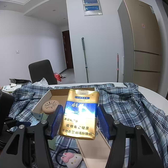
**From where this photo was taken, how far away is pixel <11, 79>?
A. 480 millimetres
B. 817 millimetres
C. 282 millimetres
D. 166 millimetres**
A. 480 millimetres

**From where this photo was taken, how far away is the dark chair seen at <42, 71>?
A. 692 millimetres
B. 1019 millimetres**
B. 1019 millimetres

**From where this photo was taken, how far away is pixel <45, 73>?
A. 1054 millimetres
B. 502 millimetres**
A. 1054 millimetres

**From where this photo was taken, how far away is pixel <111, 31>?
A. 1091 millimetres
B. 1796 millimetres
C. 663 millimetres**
A. 1091 millimetres

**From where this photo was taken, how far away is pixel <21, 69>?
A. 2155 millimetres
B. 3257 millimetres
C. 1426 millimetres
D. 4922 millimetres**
C. 1426 millimetres

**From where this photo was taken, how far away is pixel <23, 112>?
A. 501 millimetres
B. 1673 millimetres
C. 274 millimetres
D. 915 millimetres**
C. 274 millimetres

